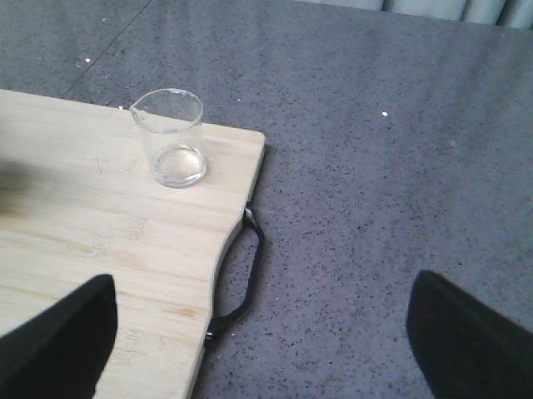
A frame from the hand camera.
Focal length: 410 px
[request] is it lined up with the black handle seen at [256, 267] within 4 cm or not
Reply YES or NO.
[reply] NO
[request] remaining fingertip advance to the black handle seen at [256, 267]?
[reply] approximately 14.4 cm
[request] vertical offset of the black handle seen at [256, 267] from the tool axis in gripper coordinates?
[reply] down: 7.6 cm
